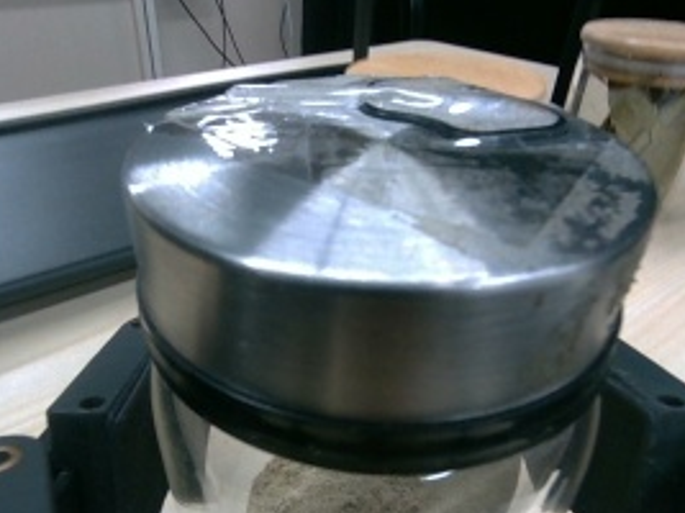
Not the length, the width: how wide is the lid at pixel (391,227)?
The lid at pixel (391,227): about 0.044 meters.
